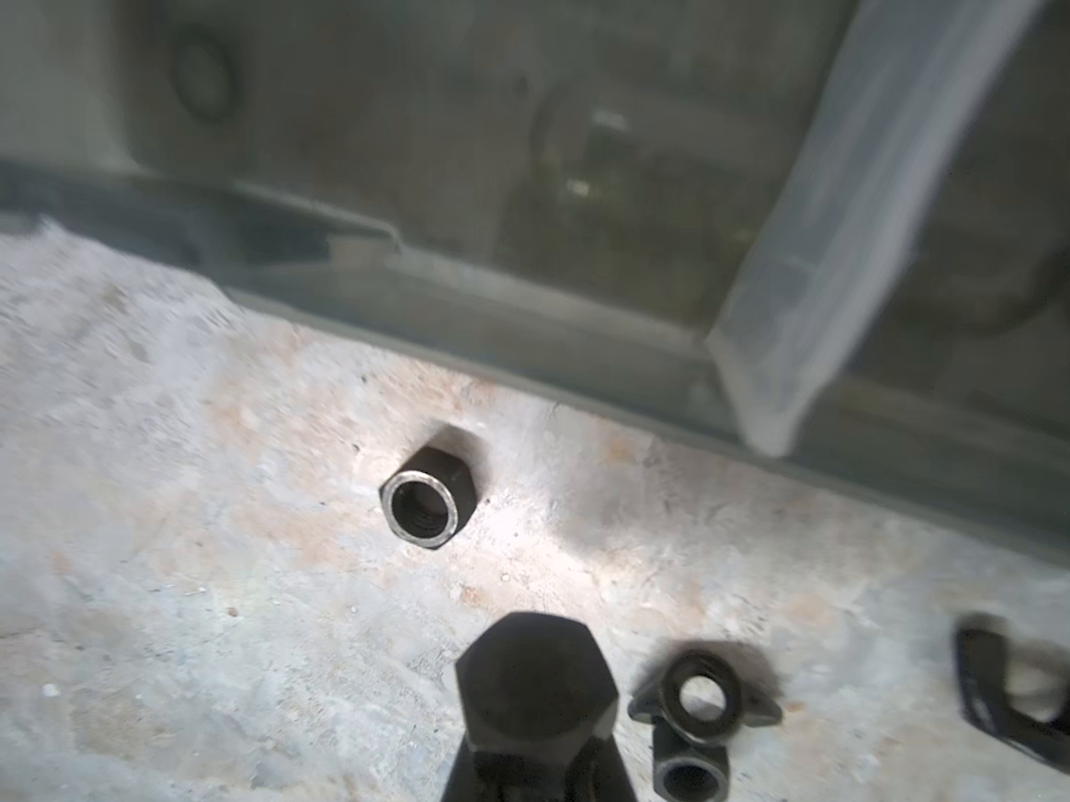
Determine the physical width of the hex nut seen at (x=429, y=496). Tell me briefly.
About 0.9 inches across.

